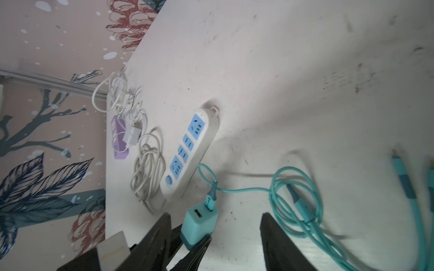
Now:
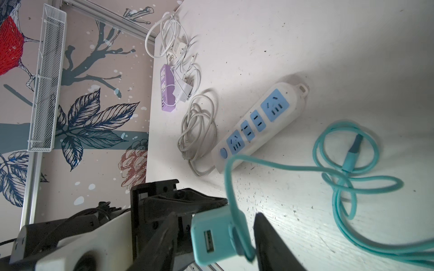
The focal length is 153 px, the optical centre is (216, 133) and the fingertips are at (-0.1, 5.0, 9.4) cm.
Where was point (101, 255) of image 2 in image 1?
out of view
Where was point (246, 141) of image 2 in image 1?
[183, 162]
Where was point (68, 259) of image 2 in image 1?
out of view
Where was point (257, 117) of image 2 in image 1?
[187, 140]
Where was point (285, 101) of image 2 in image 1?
[202, 121]
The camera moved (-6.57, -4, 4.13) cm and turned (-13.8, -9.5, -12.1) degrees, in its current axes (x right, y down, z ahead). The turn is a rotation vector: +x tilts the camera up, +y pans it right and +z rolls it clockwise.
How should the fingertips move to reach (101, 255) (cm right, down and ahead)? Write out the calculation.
Same point in image 1: out of view, so can't triangulate
Estimated depth ~ 11.1 cm
Right of the camera ~ -8.4 cm
Down from the camera ~ 8.4 cm
From the fingertips = (right, down, depth) - fingertips = (-8.4, 8.4, 11.1) - (-0.1, 5.0, 9.4) = (-8.3, 3.4, 1.7) cm
Between the fingers? no
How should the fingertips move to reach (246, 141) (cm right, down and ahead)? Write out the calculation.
Same point in image 1: (183, 162)
Lens distortion: small
Without the rotation = (183, 162) rotated by (13.8, 9.5, 12.1) degrees = (208, 120)
Shift in x = 208 - 246 = -38 px
Pixels from centre = 208 - 216 = -8 px
Depth = (focal length * move right - pixels from centre * move ahead) / shift = (153 * (-6.57) - (-8) * 4.13) / (-38) = (-1005.21 - (-33.04)) / (-38) = -972.17 / (-38) = 25.6 cm
Right of the camera = (x - centre x) * depth / focal length = (246 - 216) * 25.6 / 153 = 5.0 cm
Down from the camera = (y - centre y) * depth / focal length = (141 - 133) * 25.6 / 153 = 1.3 cm
From the fingertips = (right, down, depth) - fingertips = (5.0, 1.3, 25.6) - (-0.1, 5.0, 9.4) = (5.1, -3.7, 16.2) cm
Between the fingers? no
